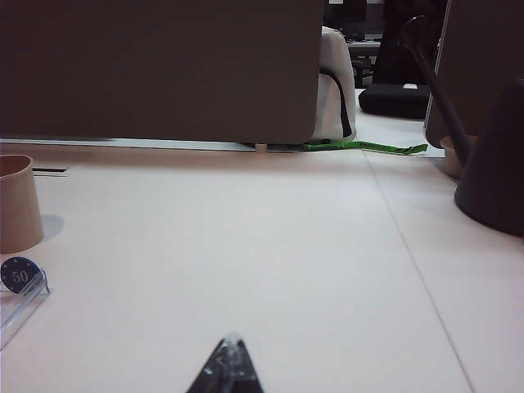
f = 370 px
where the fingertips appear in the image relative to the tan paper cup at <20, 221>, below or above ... below
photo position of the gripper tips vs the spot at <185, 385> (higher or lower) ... higher
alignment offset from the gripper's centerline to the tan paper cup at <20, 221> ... left by 264 millimetres / down by 155 millimetres
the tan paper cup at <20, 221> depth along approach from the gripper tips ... 264 millimetres
